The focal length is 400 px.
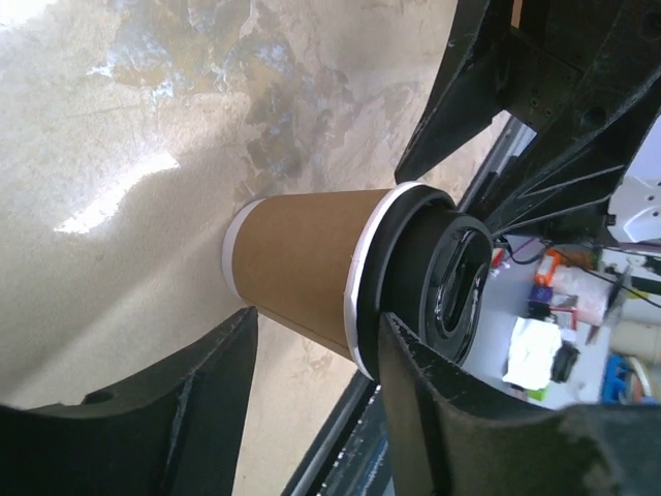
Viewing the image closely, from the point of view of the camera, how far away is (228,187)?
0.20 meters

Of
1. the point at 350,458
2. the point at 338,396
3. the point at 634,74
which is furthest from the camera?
the point at 350,458

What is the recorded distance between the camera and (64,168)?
145mm

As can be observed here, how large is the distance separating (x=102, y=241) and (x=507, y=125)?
1.882 feet

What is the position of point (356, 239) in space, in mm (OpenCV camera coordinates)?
(7, -4, 147)

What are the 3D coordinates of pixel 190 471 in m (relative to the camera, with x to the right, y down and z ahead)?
(-0.028, 0.042, 0.076)

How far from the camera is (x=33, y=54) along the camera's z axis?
0.13 m

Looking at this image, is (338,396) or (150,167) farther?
(338,396)

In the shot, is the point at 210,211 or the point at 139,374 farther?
the point at 210,211

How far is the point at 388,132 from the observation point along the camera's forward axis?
1.052 feet

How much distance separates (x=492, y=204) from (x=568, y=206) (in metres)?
0.05

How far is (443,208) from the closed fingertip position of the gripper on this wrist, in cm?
6.8

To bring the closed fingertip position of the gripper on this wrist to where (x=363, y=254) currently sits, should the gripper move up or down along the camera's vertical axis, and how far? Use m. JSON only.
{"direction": "up", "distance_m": 0.023}

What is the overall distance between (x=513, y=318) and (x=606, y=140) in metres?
0.66

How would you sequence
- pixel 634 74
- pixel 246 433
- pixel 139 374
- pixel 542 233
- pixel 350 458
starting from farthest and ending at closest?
pixel 542 233, pixel 350 458, pixel 246 433, pixel 634 74, pixel 139 374

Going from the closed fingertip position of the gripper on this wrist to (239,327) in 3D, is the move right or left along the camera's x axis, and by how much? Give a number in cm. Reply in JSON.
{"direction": "left", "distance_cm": 2.1}

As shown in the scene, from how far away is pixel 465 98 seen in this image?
0.21m

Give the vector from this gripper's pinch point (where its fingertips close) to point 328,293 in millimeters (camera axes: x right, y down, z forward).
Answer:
(5, -8, 4)

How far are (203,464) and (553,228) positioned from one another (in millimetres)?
523

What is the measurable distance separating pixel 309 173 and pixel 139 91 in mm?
111

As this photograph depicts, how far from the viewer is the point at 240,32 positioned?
19.5 centimetres

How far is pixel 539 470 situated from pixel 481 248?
0.14 m

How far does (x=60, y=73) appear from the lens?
0.14 meters

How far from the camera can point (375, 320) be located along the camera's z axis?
14.5 cm

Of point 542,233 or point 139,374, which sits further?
point 542,233

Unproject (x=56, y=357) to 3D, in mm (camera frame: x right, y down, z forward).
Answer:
(-107, 40, 152)

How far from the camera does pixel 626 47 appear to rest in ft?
0.44
